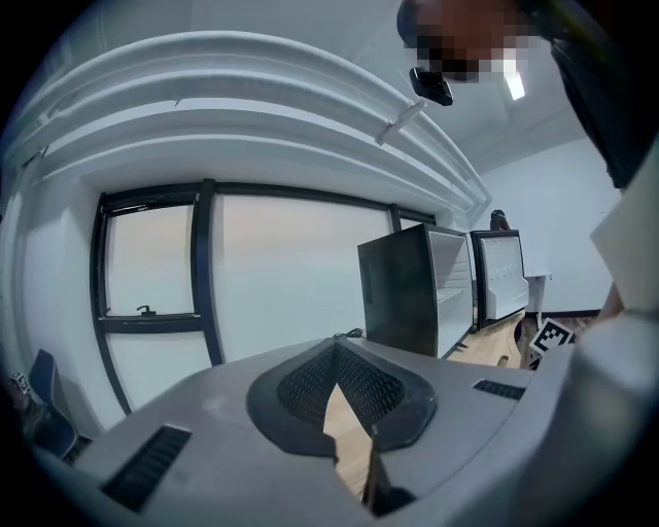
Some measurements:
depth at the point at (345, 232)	1283 millimeters
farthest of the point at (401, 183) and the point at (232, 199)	the point at (401, 183)
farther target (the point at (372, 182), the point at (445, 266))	the point at (372, 182)
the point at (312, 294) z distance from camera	1084 millimeters
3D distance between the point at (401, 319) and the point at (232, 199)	1201 millimeters
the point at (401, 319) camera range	506 millimeters
